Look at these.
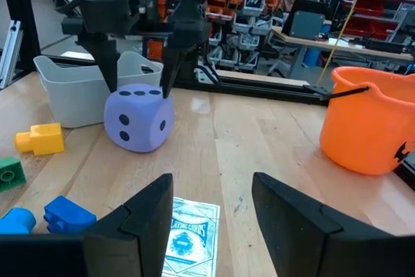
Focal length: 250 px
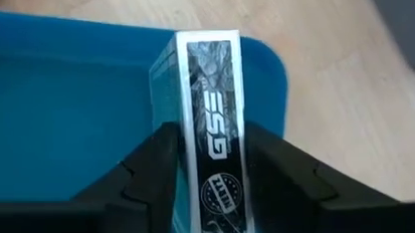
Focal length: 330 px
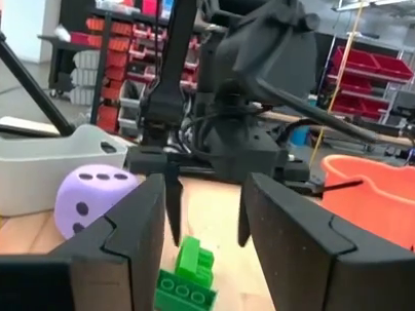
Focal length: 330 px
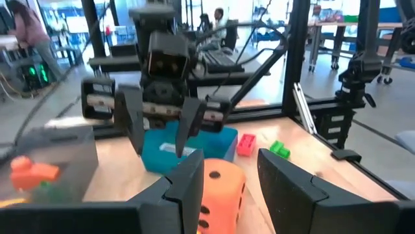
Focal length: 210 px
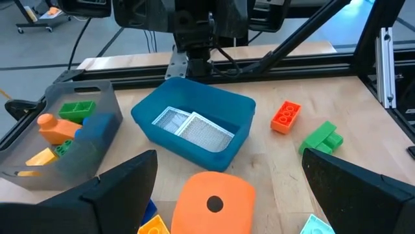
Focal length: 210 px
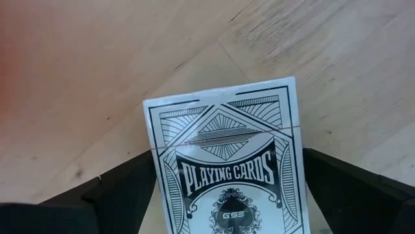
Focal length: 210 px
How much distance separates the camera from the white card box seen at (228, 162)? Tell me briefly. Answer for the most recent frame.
8.9 cm, roughly.
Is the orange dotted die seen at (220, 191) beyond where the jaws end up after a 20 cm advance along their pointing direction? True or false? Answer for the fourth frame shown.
false
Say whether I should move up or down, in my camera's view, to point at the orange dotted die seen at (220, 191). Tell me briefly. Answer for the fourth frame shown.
It has to go down to point at the orange dotted die seen at (220, 191).
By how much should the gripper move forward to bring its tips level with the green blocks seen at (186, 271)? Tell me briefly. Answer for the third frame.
17.1 cm forward.
